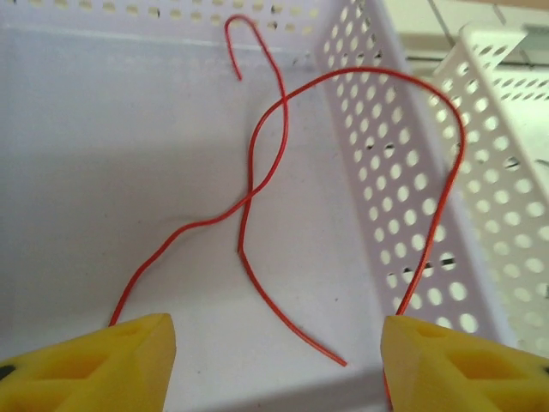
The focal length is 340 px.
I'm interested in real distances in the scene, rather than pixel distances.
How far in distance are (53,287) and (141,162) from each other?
0.09m

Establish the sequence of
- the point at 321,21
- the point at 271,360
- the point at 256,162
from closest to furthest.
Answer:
1. the point at 271,360
2. the point at 256,162
3. the point at 321,21

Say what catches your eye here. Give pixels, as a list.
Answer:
- thin red cable (250, 193)

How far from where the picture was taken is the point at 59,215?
0.19 meters

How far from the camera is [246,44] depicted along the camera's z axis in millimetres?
271

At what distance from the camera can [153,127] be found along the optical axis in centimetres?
22.8

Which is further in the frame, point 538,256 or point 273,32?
point 273,32

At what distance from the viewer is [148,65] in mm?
247

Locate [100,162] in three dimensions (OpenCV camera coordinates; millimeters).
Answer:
(-107, -28, 210)

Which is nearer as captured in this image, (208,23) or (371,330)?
(371,330)

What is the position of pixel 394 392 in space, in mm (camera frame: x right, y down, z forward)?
(31, 47, 86)

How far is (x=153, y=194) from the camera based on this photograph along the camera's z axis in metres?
0.21

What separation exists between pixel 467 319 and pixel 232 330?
12.0 cm

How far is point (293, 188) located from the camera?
237 mm

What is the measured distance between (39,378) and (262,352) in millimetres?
143

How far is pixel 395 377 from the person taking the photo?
8.6 centimetres

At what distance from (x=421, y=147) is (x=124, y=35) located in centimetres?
22.3

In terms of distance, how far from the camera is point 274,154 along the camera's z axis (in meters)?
0.24
